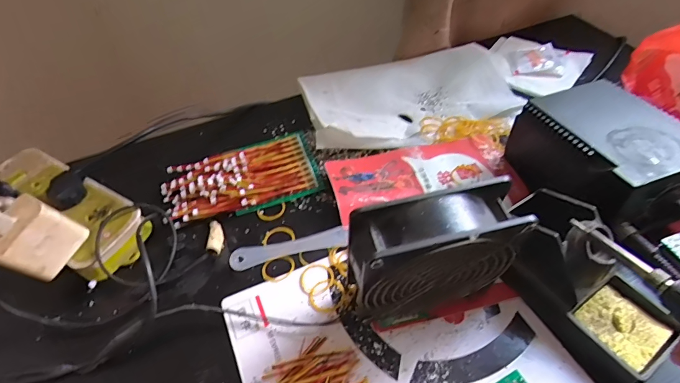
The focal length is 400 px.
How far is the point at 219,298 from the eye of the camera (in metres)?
0.36

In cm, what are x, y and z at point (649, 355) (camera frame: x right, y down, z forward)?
(23.0, 12.2, 29.5)

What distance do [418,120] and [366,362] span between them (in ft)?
1.00

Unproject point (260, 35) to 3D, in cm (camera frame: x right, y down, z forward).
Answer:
(-19.5, -38.1, 97.1)

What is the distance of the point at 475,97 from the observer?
0.56m

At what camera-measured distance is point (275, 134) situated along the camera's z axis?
0.51m

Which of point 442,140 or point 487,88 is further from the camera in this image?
point 487,88

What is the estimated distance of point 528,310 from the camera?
34.3 centimetres

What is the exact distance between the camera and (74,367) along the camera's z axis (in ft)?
1.06

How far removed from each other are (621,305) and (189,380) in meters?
0.35

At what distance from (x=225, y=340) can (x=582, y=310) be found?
297 mm

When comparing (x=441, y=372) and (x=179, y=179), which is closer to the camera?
(x=441, y=372)

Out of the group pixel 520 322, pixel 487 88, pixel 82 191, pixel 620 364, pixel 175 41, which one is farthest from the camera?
pixel 175 41

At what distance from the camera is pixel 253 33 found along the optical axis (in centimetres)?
97.0

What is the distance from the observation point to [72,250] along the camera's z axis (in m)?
0.36

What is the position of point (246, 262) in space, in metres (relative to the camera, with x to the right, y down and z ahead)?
(-0.090, 0.068, 0.382)

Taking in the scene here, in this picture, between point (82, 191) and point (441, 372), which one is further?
point (82, 191)

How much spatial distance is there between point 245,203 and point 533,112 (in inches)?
12.16

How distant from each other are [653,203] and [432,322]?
0.752 ft

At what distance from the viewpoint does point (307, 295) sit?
359 millimetres

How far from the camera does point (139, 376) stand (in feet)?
1.05

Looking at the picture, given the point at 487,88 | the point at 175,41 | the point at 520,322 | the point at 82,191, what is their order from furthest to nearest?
the point at 175,41 > the point at 487,88 > the point at 82,191 > the point at 520,322

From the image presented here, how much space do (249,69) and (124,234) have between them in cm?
73.0
